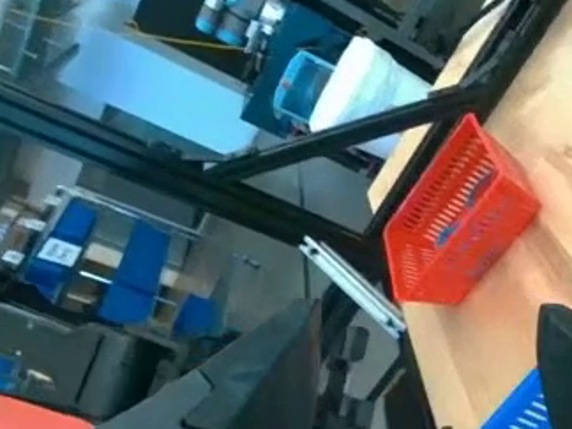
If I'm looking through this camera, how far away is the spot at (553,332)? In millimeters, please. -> 90 mm
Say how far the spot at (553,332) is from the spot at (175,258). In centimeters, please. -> 435 cm
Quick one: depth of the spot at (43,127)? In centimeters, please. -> 58 cm
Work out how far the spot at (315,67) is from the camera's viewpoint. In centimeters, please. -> 250 cm
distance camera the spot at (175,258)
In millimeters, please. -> 4351 mm
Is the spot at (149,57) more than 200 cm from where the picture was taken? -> yes
